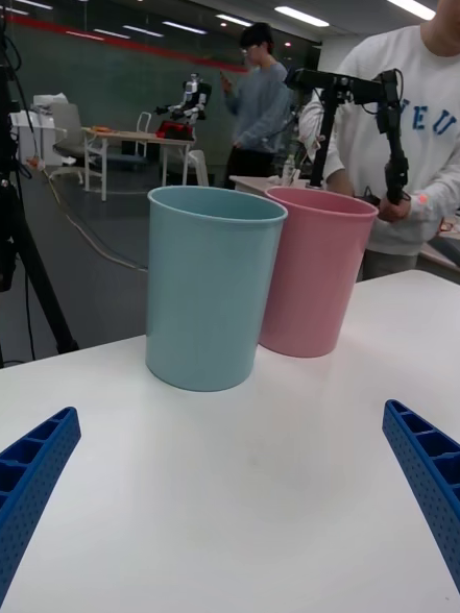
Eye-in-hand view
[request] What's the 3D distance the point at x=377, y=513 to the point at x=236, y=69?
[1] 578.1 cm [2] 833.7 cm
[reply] 1
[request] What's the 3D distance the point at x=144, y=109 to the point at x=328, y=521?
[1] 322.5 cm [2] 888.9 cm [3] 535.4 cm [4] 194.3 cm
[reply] 3
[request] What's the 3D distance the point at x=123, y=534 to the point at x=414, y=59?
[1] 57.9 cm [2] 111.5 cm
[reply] 2
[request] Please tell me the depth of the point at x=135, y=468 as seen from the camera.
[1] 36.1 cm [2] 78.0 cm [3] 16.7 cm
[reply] 1
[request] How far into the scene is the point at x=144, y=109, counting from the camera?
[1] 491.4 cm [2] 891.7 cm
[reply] 1
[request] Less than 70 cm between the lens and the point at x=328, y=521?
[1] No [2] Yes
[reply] 2
